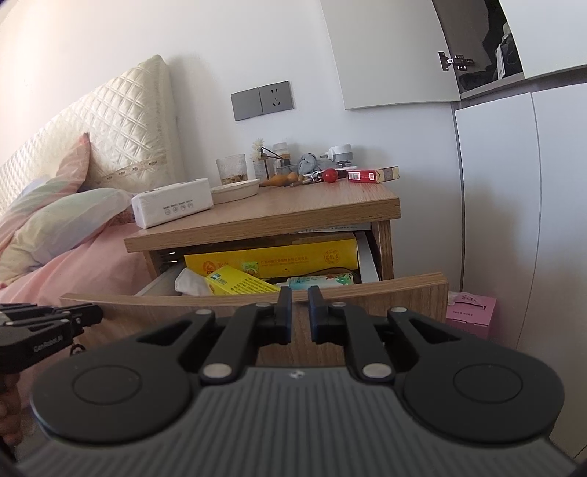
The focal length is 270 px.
Give the depth of the red ball @ (331, 174) relative to the camera. Reply in plain English.
Answer: The depth of the red ball @ (331, 174) is 52.2 cm.
Looking at this photo, is the large yellow box @ (270, 259) or the wooden nightstand @ (279, 216) farther from where the picture was taken? Reply in plain English.
Answer: Between the large yellow box @ (270, 259) and the wooden nightstand @ (279, 216), the object deeper in the scene is the large yellow box.
If I'm looking through this camera, how far away is the white wardrobe @ (514, 206)? Reply in plain English.
Answer: The white wardrobe @ (514, 206) appears at a camera distance of 44.9 cm.
Is the gap between the camera and the red cigarette box @ (372, 174) smaller than 30 cm?
Answer: No
In terms of depth, which comes first from the camera: the shallow cream dish @ (234, 191) or the spot at pixel (373, 272)? Reply in plain English.
Answer: For the shallow cream dish @ (234, 191) versus the spot at pixel (373, 272), closer to the camera is the spot at pixel (373, 272).
How far does the white wardrobe @ (514, 206) sit from the red ball @ (331, 174)? Reply in plain English.
Answer: The distance from the red ball @ (331, 174) to the white wardrobe @ (514, 206) is 41.1 cm.
Does the pink carton @ (471, 312) lie beyond 70 cm of the camera?
Answer: No
How far off is the spot at pixel (102, 104) from whoever took this picture? Reply in plain English.
Answer: The estimated depth of the spot at pixel (102, 104) from the camera is 61.6 cm.
